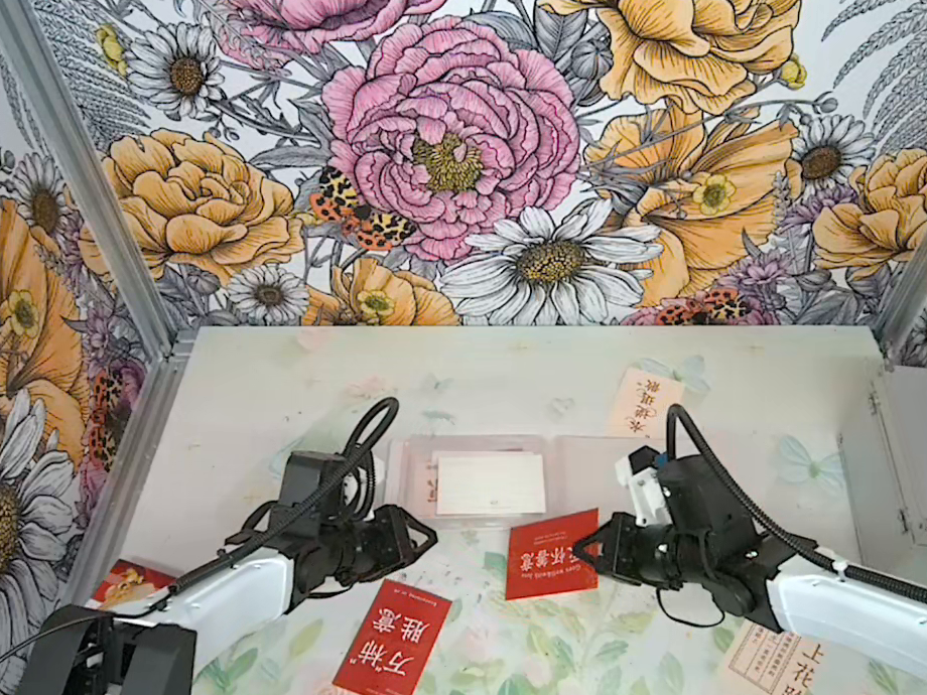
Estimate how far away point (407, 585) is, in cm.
95.6
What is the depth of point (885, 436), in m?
0.947
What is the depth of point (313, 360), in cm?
122.1
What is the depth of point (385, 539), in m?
0.822
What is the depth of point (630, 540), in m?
0.794
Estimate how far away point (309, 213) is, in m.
1.102
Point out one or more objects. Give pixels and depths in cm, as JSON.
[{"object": "red card with white characters", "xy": [388, 657], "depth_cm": 89.9}]
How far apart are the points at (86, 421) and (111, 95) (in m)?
0.431
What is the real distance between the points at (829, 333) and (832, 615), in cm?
79.2
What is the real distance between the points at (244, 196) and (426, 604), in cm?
62.0
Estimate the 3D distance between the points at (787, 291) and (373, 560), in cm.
80.8
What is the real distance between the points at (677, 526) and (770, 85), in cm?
59.2
